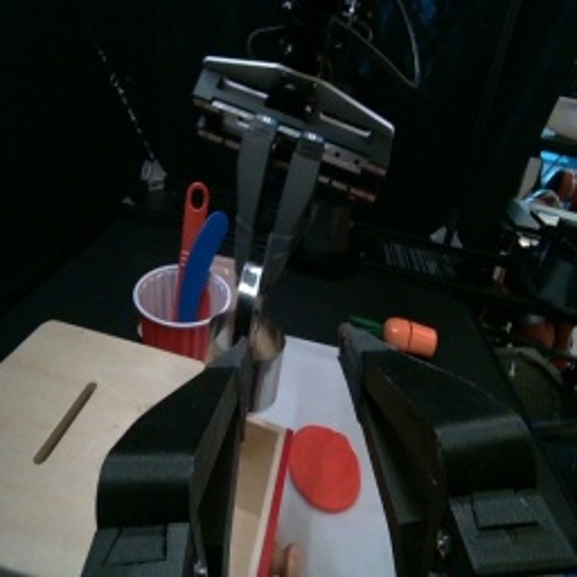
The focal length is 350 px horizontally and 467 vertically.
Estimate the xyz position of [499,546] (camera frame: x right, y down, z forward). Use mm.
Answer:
(39, 35, 65)

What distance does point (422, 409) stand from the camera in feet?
0.266

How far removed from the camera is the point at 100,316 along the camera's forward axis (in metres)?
0.500

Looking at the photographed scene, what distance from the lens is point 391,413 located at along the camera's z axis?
0.098 meters

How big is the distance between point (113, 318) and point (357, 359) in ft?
1.533

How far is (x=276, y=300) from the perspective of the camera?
58.8cm

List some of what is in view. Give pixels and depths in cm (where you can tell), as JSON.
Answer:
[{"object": "orange toy", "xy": [406, 334], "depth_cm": 52.1}, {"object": "cutter", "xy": [260, 339]}]

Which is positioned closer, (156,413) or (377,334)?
(156,413)

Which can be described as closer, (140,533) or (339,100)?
(140,533)

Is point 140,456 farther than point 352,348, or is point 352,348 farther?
point 352,348

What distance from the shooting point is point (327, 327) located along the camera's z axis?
55.8cm

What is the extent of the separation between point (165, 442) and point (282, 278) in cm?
56.8

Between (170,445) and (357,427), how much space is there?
37.3 cm

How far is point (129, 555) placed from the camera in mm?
67

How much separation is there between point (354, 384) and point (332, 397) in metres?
0.330

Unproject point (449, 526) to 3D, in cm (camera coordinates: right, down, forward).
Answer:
(3.2, 3.5, 7.1)

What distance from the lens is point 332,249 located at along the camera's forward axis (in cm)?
69.6

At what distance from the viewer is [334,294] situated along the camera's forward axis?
0.632 m
